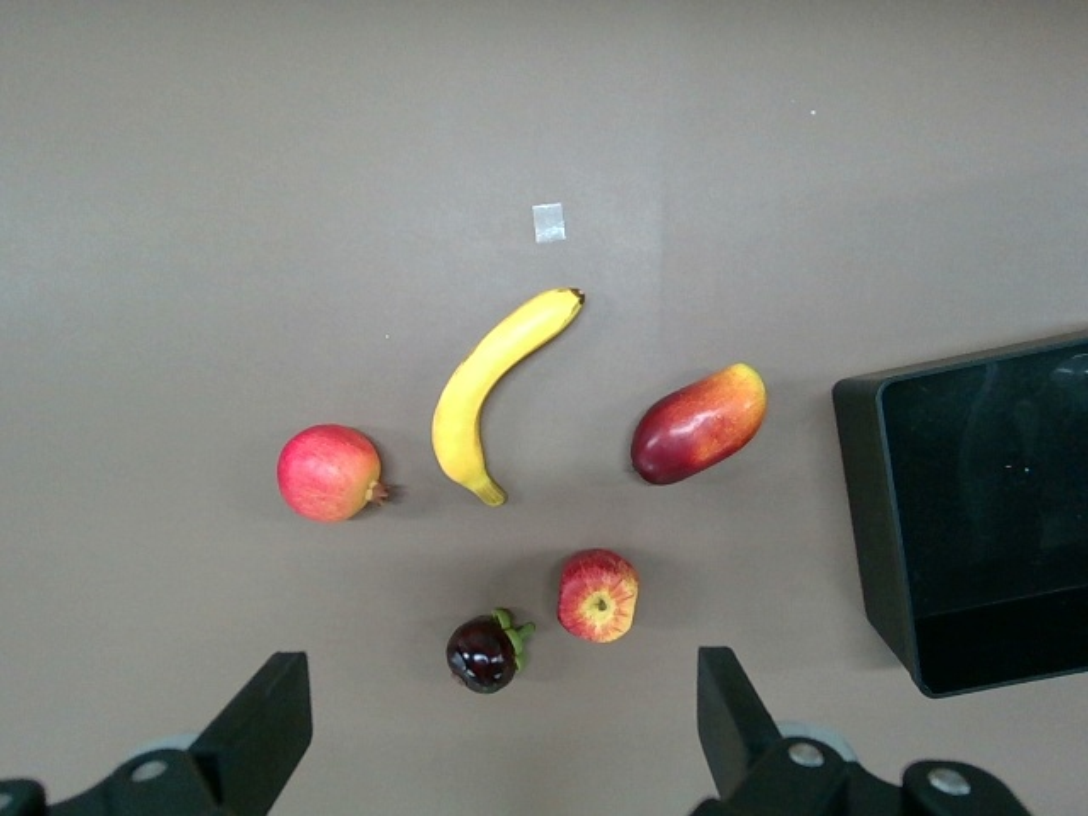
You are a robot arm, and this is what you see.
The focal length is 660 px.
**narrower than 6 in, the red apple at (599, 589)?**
yes

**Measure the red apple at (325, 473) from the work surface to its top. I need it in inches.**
approximately 2.5 in

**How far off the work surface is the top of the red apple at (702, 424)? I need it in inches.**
approximately 2.3 in

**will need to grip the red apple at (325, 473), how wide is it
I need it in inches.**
approximately 3.0 in

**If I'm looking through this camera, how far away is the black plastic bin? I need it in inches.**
approximately 21.8 in

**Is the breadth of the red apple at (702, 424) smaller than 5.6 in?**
yes

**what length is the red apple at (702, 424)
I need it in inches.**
approximately 4.6 in

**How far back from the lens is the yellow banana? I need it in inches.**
approximately 20.6 in

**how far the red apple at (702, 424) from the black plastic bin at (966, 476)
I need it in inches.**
approximately 9.8 in

